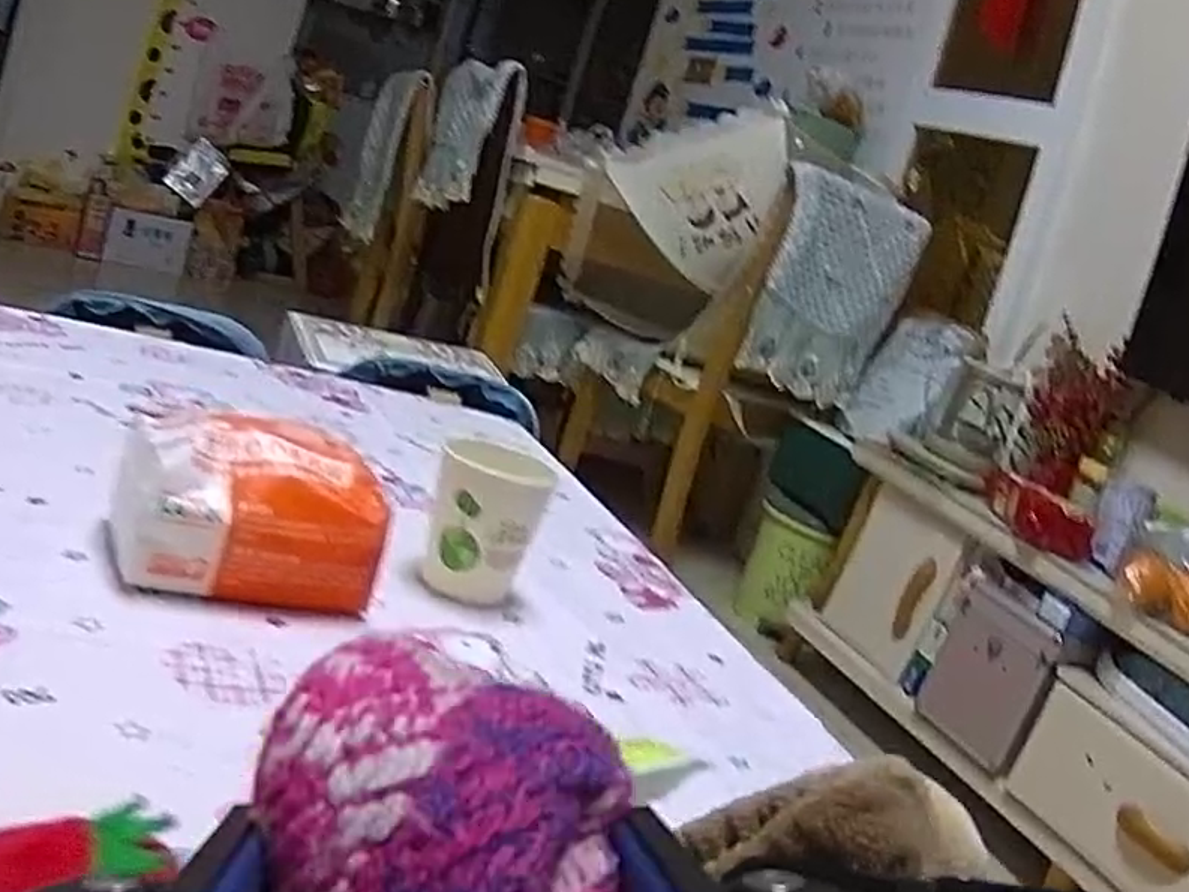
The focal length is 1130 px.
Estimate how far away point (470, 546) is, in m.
0.574
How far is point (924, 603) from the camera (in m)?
1.623
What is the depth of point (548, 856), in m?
0.121
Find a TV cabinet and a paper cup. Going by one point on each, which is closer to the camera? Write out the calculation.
TV cabinet: at (1099, 769), depth: about 127.4 cm
Paper cup: at (479, 517), depth: about 57.0 cm
Comparison: 57.0 < 127.4
Closer to the camera: paper cup
